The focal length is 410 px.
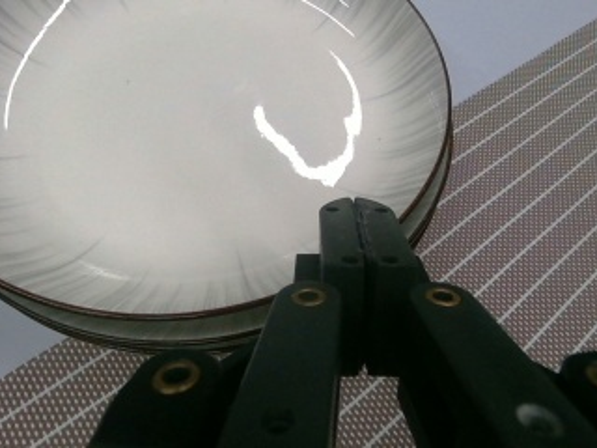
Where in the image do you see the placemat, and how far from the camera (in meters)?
[579, 187], 0.181 meters

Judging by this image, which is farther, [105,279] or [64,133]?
[64,133]

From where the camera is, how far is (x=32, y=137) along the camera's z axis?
0.176 meters

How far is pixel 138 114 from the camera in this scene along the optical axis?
0.601ft

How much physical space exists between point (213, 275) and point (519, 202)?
13.6 cm

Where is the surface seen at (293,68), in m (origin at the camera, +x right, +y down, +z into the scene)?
(-0.002, -0.072, 0.189)

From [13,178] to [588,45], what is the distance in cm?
30.9

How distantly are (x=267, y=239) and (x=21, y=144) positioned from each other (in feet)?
0.378

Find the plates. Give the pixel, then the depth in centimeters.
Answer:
(178, 140), 17.5 centimeters

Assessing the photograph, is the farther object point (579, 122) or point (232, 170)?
point (579, 122)

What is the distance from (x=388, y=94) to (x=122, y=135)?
0.378 ft

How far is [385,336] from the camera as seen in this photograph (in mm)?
77

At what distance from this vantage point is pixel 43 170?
0.167 m

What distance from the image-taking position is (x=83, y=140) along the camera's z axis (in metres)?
0.176

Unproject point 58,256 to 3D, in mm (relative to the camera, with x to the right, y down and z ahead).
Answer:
(-75, 10, 131)

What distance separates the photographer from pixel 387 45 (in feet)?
0.566

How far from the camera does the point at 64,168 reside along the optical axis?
169mm

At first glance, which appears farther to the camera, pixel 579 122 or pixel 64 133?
pixel 579 122

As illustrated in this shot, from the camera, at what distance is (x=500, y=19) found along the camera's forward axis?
0.802ft
